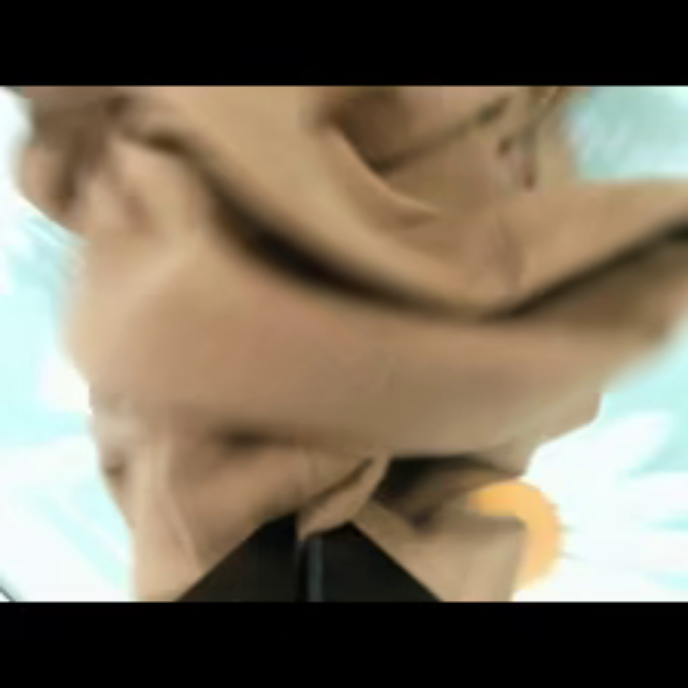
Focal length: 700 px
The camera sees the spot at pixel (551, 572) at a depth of 22 cm.
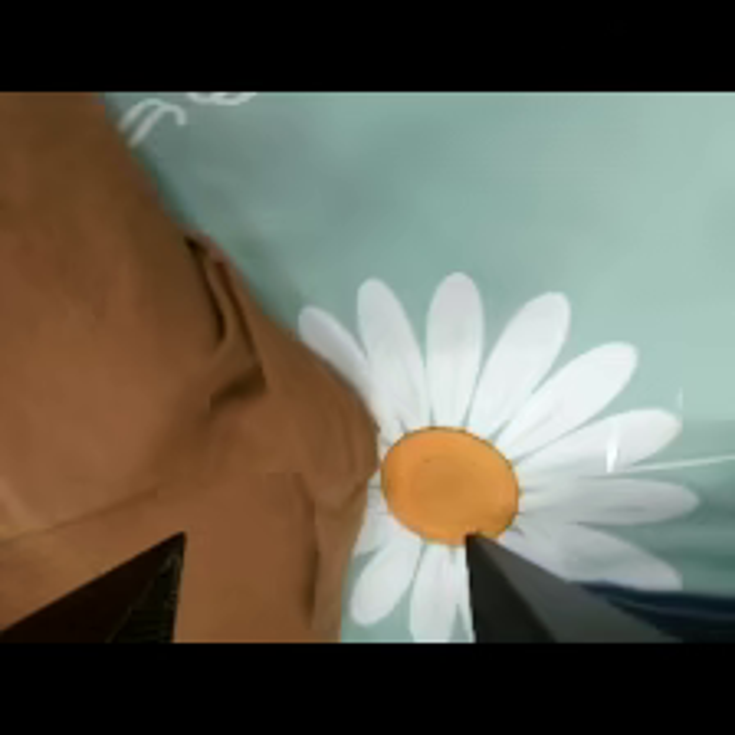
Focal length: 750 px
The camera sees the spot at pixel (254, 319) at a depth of 22 cm.
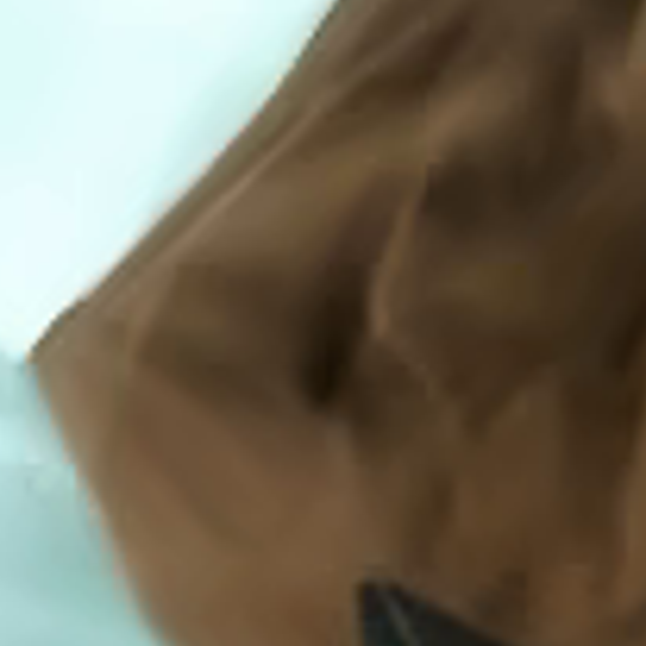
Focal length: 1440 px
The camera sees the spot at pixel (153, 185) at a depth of 31 cm.
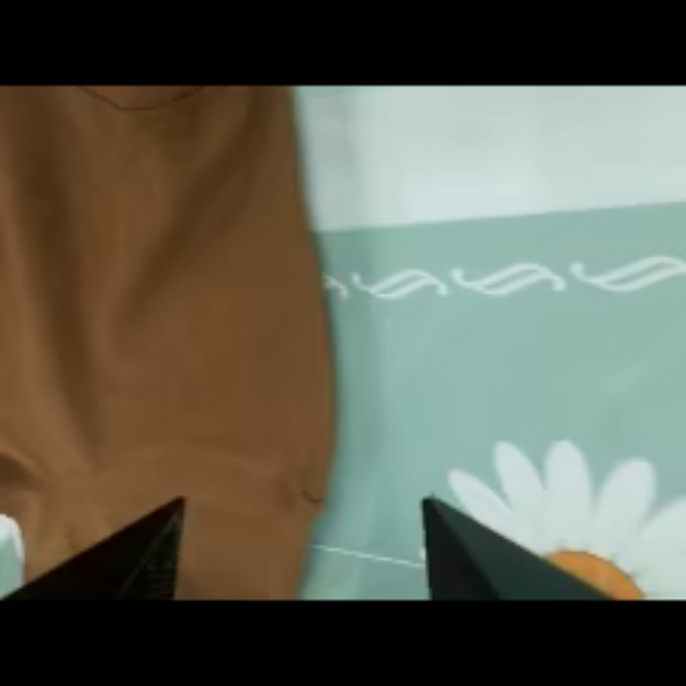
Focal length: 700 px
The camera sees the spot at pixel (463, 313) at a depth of 24 cm.
